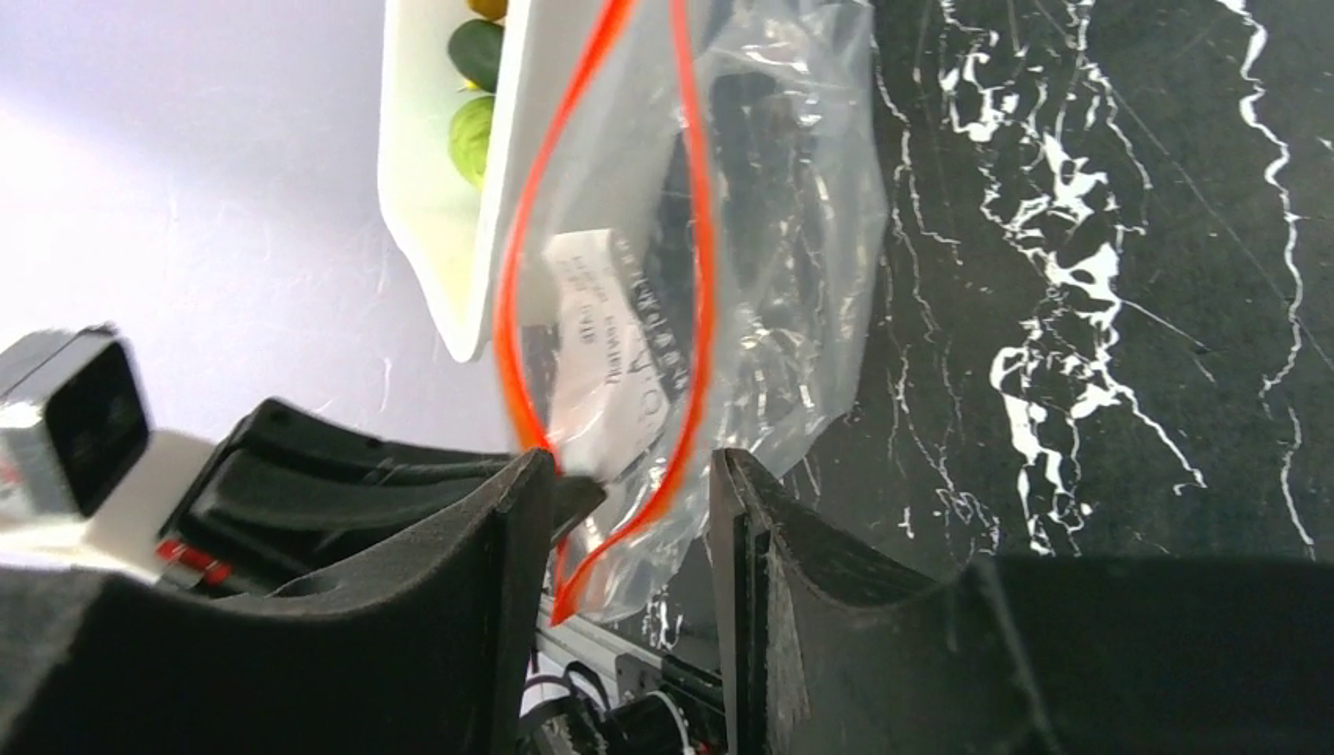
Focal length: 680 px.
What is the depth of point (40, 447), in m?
0.182
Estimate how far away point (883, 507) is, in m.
0.365
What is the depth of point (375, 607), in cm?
6.4
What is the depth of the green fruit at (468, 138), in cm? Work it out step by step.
Physical size ≈ 6.6 cm
Opposite edges: (464, 176), (474, 100)
Apparent size = √((474 - 464)² + (176 - 100)²) = 77 px
Distance = focal length · physical size / apparent size = 680 · 6.6 / 77 = 58.3 cm
